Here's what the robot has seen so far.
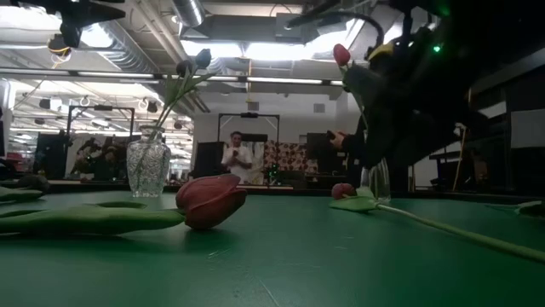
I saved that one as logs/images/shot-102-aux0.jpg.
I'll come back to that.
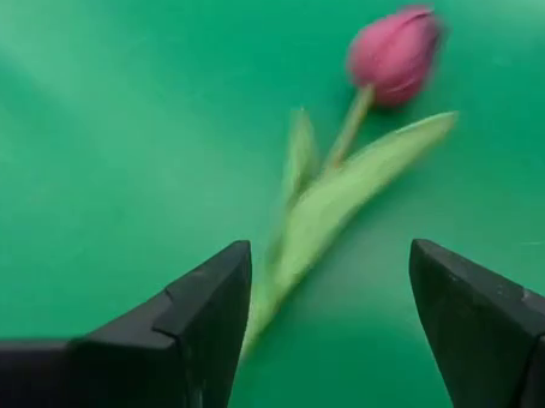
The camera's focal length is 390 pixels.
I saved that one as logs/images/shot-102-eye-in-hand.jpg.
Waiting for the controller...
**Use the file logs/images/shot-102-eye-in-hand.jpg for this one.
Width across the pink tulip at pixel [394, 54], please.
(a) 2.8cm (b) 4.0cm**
(b) 4.0cm

